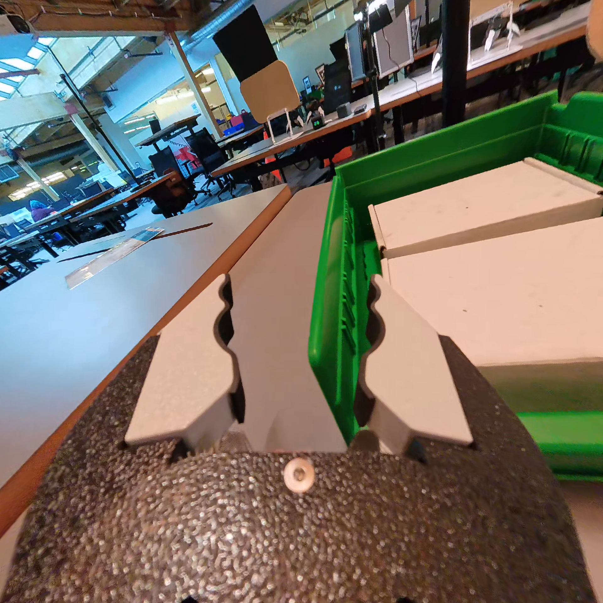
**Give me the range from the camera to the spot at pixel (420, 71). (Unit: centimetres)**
179.8 centimetres.

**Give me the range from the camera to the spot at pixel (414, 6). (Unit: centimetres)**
386.9 centimetres.

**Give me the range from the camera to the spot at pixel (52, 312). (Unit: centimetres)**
53.8 centimetres.

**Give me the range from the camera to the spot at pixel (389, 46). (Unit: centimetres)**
178.7 centimetres.

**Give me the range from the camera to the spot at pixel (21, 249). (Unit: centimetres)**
463.8 centimetres.

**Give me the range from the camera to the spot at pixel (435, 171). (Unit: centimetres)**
28.7 centimetres.

